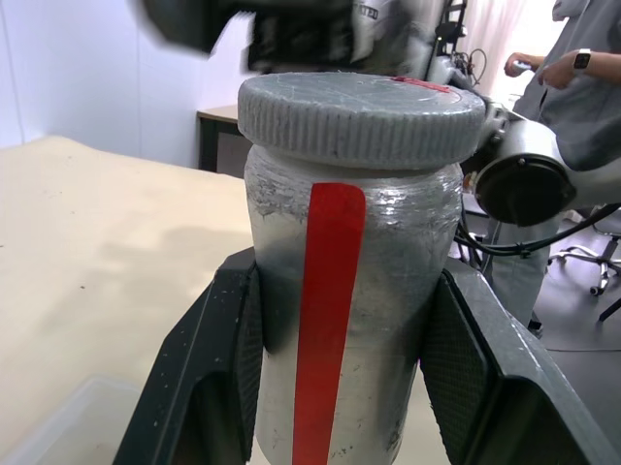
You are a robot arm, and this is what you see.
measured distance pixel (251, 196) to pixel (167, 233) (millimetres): 412
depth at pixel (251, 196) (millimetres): 72
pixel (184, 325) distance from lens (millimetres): 66
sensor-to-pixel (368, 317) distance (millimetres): 71
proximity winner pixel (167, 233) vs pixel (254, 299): pixel (254, 299)
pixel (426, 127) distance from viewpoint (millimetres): 60
